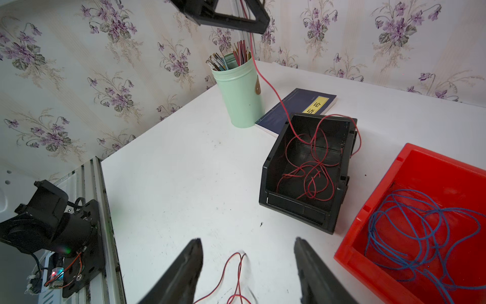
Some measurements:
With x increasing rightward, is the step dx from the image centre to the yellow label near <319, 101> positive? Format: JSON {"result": "yes"}
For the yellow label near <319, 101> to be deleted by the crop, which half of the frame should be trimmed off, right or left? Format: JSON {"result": "right"}
